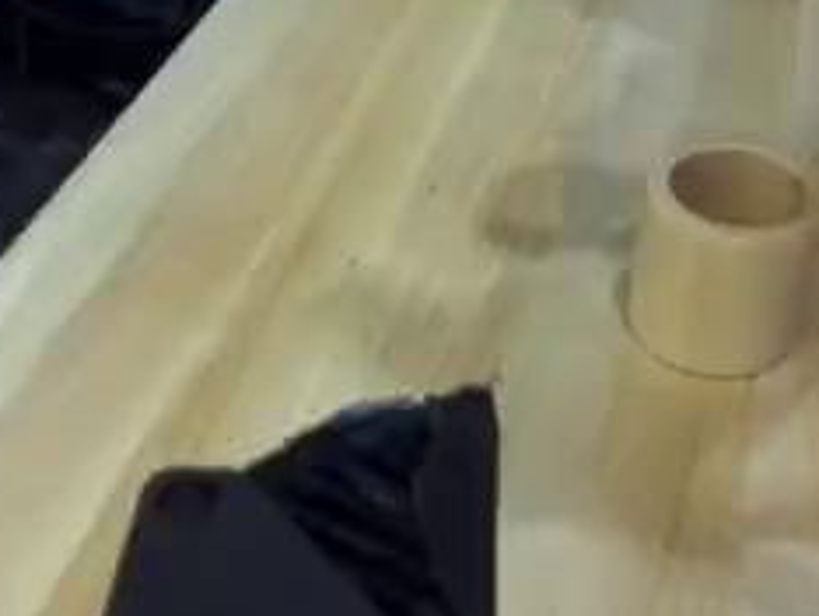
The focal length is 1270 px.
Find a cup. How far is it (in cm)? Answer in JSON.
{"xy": [729, 225], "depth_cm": 42.8}
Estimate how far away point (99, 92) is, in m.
2.09
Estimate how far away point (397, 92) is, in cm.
55.1
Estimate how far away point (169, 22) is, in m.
1.96
